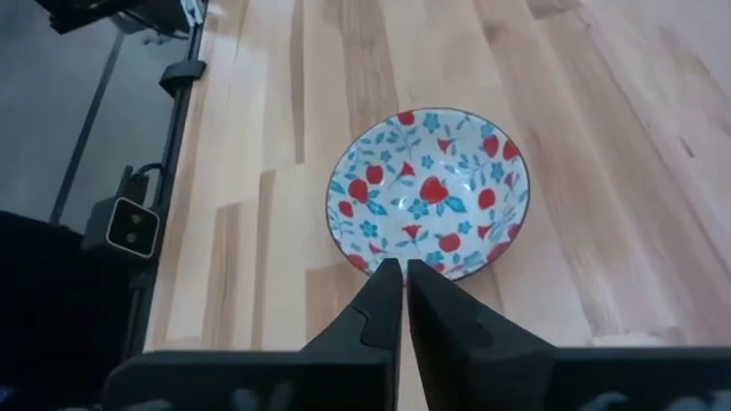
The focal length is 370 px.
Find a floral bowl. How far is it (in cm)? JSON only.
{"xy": [430, 187], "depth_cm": 26.9}
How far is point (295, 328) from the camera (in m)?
0.264
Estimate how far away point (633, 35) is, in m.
0.288
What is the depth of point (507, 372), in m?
0.046
